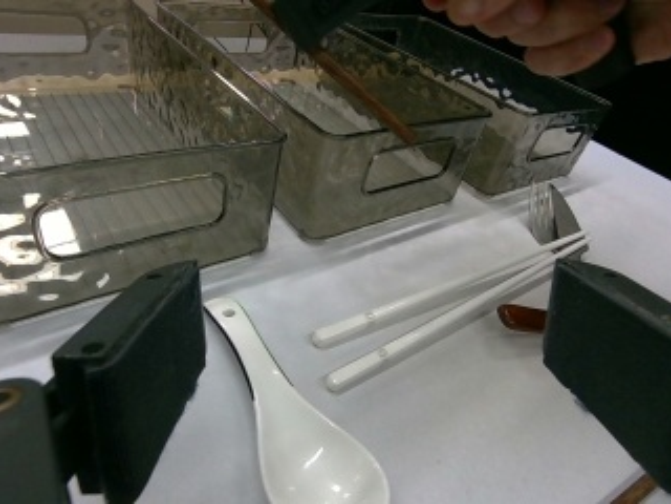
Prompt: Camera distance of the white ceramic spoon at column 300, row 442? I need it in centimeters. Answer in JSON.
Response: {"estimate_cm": 18.2}

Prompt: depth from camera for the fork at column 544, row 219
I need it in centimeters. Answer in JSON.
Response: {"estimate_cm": 37.2}

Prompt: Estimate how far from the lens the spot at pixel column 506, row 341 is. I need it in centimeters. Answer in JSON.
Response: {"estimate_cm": 26.2}

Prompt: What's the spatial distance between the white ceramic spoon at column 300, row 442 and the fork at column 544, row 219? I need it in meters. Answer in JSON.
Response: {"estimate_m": 0.285}

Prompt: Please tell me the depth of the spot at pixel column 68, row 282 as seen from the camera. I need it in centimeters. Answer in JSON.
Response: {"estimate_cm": 20.9}

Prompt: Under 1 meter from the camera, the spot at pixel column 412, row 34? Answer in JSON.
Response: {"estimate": true}

